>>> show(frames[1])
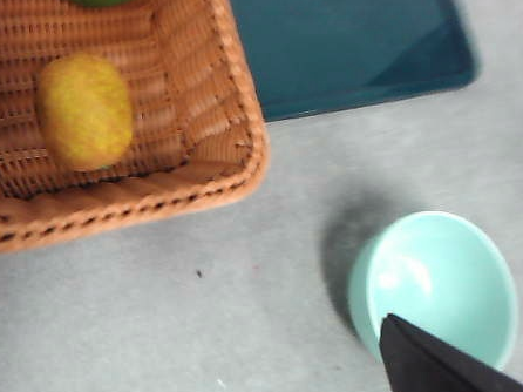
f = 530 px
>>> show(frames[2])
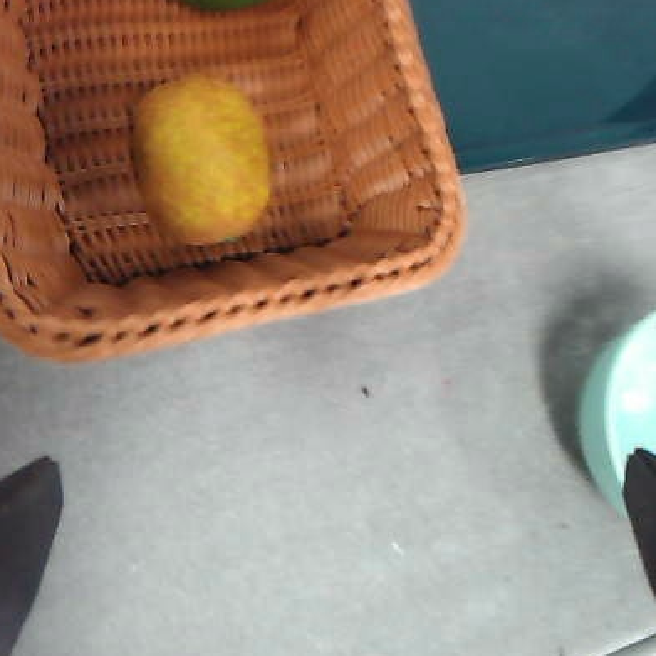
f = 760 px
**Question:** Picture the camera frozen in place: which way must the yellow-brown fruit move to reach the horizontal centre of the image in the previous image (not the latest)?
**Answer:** right

